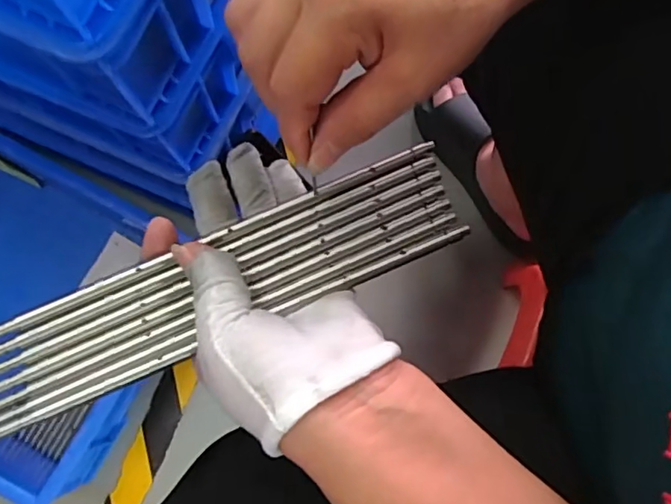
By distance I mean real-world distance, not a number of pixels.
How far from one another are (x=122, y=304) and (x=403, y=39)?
0.178 meters

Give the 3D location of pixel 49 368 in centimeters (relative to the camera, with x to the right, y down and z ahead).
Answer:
(-13.6, 5.5, 27.2)

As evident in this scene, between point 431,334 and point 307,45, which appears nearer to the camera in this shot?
point 307,45

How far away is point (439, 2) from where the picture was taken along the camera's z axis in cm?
21.7

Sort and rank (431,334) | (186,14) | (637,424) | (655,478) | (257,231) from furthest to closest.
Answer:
(431,334), (186,14), (257,231), (637,424), (655,478)

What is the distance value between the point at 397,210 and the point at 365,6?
0.111 metres

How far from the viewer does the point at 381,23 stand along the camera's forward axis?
217 millimetres

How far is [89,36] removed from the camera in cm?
30.1

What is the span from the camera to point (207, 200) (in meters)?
0.287

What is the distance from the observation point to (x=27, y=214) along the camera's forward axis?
0.711 metres

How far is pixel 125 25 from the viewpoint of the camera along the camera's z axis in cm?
31.7

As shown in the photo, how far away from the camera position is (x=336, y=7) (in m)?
0.212

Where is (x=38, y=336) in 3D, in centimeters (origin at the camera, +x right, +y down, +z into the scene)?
(-14.1, 4.0, 27.3)

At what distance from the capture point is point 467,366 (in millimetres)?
673

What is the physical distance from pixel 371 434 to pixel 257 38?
17.1 cm

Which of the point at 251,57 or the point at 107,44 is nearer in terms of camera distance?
the point at 251,57

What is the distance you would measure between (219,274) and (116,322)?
0.204ft

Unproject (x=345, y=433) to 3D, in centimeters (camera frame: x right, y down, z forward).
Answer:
(0.4, 7.4, 22.8)

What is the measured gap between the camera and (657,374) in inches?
8.27

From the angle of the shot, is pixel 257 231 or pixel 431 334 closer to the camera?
pixel 257 231

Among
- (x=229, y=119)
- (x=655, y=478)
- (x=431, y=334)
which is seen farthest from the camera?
(x=431, y=334)

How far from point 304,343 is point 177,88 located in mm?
251

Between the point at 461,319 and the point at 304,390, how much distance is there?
49.1 cm
